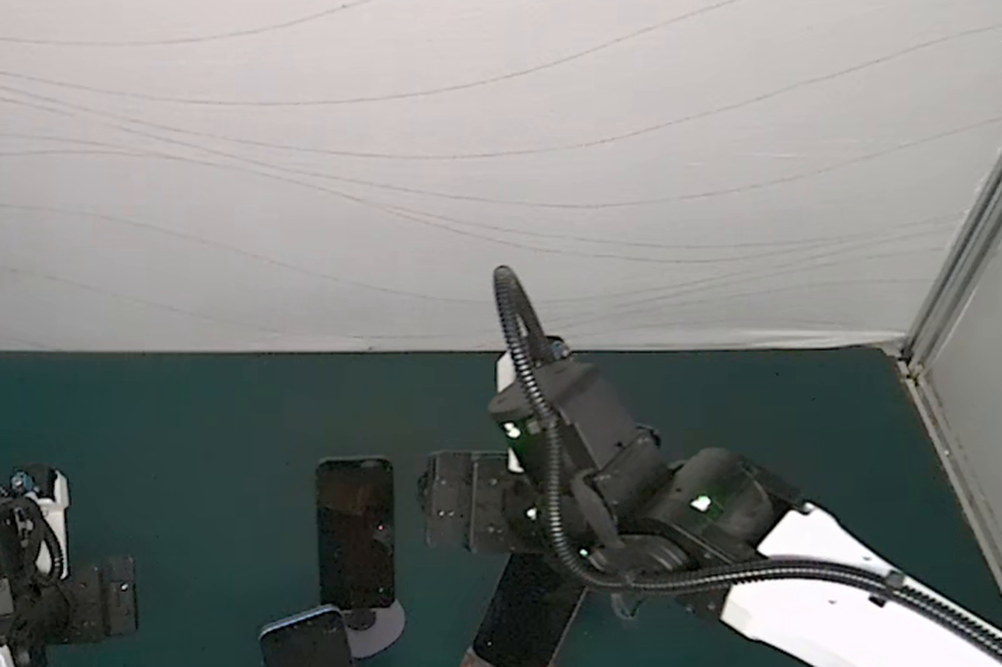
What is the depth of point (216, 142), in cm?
106.2
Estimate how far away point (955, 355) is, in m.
1.240
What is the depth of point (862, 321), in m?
1.255
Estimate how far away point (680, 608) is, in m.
0.542
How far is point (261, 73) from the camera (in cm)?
99.5
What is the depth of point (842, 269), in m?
1.190
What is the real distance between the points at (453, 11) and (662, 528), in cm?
61.2
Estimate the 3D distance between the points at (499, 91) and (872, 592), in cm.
68.0
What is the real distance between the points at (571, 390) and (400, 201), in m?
0.610
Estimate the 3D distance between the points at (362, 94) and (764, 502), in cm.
64.0
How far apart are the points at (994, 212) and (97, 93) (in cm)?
95.0
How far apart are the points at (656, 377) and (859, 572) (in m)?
0.763
